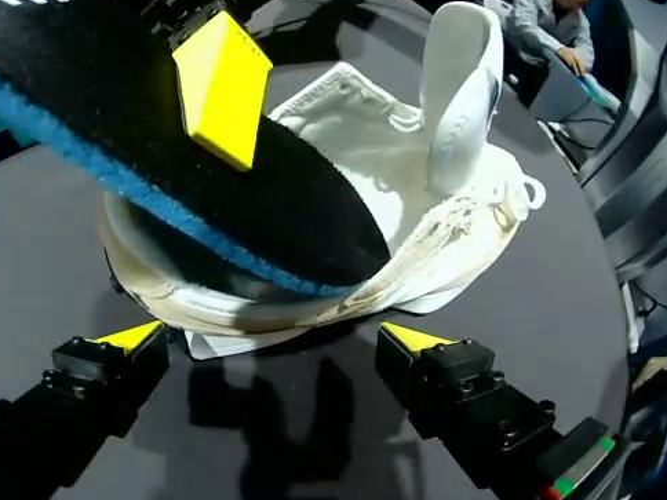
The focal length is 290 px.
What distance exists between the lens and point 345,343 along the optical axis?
0.597ft

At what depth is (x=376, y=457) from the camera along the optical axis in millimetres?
154

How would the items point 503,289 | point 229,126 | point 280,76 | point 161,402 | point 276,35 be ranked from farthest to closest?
point 276,35, point 280,76, point 503,289, point 161,402, point 229,126

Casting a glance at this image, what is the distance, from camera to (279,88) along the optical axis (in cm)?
26.9

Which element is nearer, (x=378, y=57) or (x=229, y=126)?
(x=229, y=126)

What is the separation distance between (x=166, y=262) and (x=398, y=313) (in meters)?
0.154

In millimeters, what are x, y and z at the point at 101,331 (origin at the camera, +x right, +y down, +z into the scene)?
(-158, 62, 150)

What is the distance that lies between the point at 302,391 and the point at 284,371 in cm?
1.8

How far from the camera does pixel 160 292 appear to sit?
0.093 m

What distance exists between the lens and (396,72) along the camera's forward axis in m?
0.317

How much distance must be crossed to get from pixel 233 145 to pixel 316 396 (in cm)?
15.7

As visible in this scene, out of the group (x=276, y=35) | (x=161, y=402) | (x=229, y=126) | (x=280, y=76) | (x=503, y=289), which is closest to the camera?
(x=229, y=126)

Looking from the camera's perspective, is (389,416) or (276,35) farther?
(276,35)

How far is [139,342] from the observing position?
81mm

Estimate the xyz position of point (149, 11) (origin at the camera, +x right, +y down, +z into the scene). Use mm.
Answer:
(-75, -103, 74)

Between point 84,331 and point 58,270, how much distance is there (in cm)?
6.1

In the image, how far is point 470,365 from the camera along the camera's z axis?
7.4 centimetres

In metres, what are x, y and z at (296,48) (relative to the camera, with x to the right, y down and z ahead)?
(-0.038, -0.259, 0.311)

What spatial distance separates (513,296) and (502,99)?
0.306 m

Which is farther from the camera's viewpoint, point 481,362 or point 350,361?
point 350,361

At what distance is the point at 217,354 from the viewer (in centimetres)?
16.1

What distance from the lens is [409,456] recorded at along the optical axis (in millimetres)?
156

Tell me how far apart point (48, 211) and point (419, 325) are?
33.3 cm
